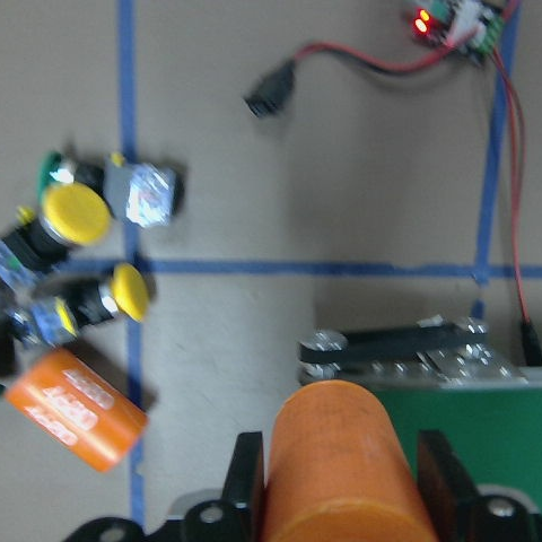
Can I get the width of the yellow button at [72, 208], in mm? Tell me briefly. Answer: Maybe 38 mm.
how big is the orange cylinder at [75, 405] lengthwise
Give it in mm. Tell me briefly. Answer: It comes to about 77 mm.
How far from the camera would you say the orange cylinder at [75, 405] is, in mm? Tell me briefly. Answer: Estimated at 324 mm.
